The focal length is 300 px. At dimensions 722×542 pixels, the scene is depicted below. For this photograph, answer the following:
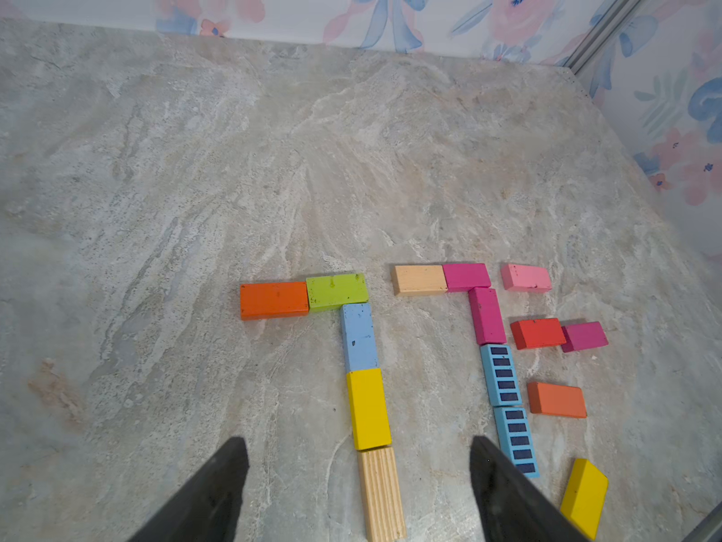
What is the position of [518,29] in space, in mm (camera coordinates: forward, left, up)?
(601, -308, 442)

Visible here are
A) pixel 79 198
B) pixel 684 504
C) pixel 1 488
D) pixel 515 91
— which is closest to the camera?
pixel 1 488

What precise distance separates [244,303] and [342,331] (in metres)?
0.094

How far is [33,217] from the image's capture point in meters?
0.270

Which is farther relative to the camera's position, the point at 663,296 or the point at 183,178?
the point at 663,296

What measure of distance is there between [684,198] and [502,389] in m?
0.596

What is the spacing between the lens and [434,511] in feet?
0.855

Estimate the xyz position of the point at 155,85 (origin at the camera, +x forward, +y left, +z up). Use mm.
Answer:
(362, 243, 205)

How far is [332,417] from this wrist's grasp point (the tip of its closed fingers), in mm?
189

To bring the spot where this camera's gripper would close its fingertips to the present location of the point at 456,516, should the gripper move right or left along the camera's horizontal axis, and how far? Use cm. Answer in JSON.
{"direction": "right", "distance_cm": 8.5}

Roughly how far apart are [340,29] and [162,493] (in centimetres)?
59.2

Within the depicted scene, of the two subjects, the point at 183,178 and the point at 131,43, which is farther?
the point at 131,43

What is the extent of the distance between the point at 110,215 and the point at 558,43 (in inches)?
33.86

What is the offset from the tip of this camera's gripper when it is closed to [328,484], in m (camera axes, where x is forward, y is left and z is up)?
(0.153, 0.027, -0.113)

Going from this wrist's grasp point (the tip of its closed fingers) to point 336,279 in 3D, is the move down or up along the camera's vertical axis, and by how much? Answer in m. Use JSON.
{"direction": "up", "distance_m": 0.043}

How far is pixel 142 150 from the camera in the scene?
1.062ft

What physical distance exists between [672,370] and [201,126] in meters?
0.664

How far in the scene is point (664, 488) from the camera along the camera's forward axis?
1.086ft

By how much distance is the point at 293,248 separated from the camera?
324 millimetres

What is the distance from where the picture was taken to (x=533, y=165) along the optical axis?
0.500 metres

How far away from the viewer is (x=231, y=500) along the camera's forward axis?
0.082 m

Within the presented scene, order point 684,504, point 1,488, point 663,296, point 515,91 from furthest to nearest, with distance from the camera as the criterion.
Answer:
1. point 515,91
2. point 663,296
3. point 684,504
4. point 1,488

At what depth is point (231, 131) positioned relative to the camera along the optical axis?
364mm

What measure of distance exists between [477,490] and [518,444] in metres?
0.256

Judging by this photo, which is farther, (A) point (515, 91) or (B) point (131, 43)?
(A) point (515, 91)

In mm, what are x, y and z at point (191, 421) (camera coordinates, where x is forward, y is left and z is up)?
(240, 136, -113)

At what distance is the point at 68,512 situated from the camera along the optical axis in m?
0.202
